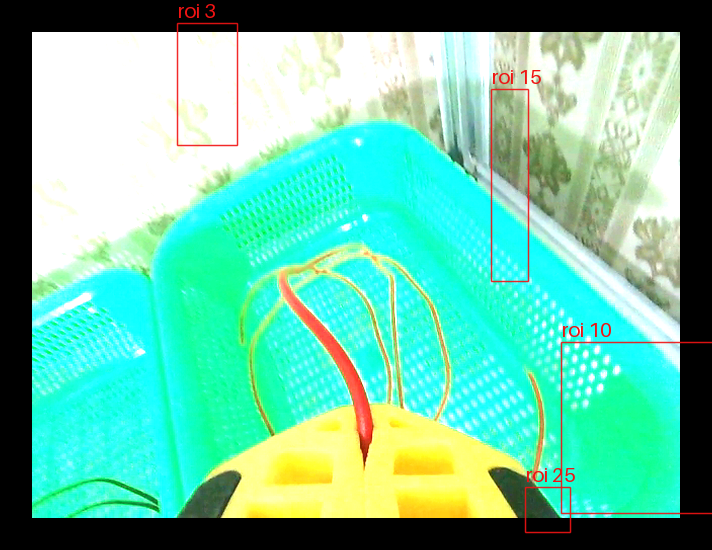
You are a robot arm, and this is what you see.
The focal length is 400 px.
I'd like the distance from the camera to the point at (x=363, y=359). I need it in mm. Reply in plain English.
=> Roughly 346 millimetres from the viewpoint.
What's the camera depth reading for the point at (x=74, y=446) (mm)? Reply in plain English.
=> Maybe 371 millimetres.
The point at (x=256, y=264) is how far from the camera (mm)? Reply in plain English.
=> Somewhere near 425 millimetres.
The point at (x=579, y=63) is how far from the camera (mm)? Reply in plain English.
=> Roughly 301 millimetres.
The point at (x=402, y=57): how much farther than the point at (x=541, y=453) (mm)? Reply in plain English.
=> Roughly 129 millimetres farther from the camera.
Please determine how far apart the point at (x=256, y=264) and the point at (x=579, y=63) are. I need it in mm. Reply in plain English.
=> roughly 341 millimetres
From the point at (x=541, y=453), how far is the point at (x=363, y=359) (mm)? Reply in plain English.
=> Just about 152 millimetres.
